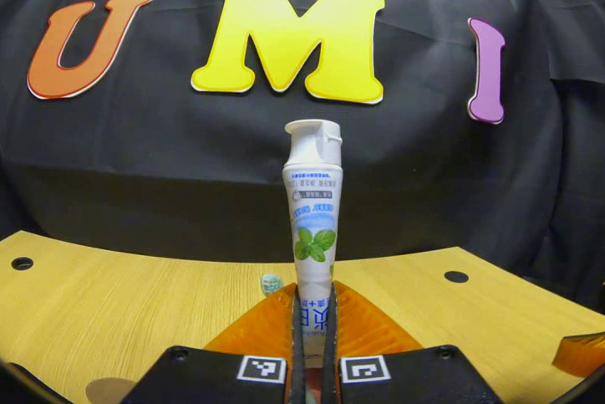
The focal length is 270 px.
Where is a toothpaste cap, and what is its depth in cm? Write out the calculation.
Pixel: (316, 133)
Opposite edges: (292, 142), (341, 142)
Apparent size = 341 - 292 = 49 px
True size ~ 2.4 cm
Distance from the camera = focal length * true size / apparent size = 270 * 2.4 / 49 = 13.2 cm
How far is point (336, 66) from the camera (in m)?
0.436
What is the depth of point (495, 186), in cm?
56.0
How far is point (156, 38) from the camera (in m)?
0.369
